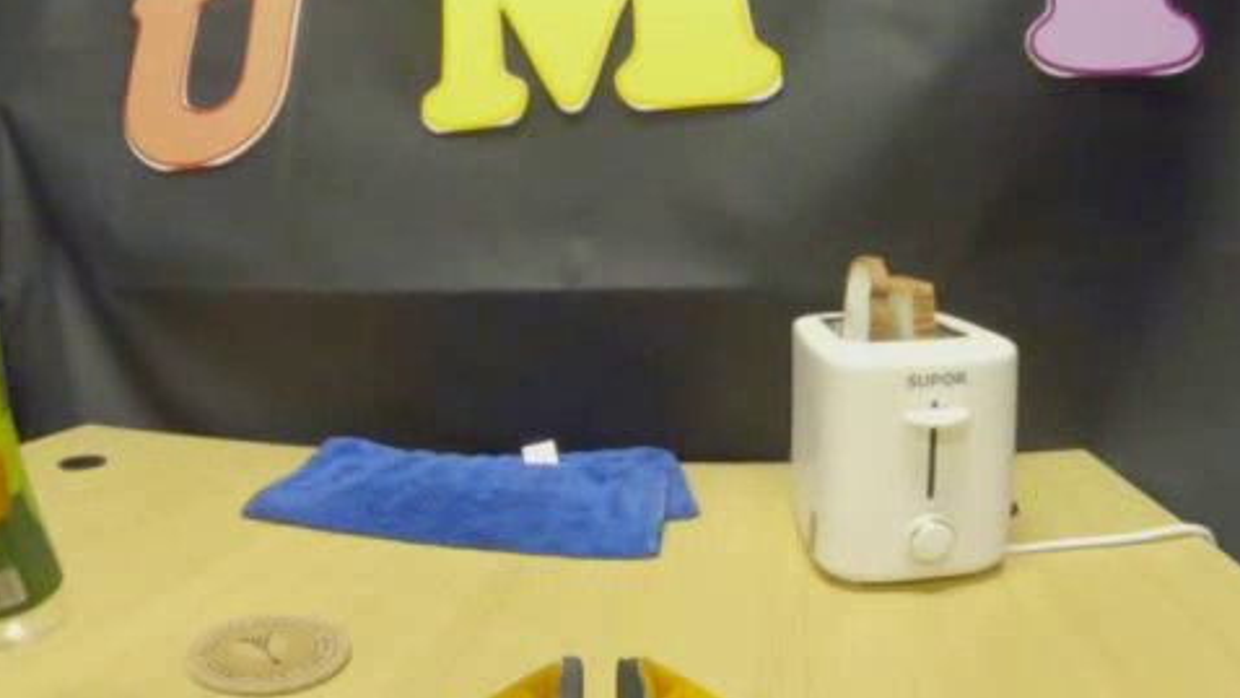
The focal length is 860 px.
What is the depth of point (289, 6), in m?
0.90
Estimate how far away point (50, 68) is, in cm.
107.7
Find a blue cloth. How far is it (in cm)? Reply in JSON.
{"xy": [468, 499], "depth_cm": 67.7}
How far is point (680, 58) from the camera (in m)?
0.73
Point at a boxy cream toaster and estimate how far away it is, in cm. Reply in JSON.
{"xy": [906, 403], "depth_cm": 47.4}
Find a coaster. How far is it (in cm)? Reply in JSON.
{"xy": [260, 655], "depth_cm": 42.2}
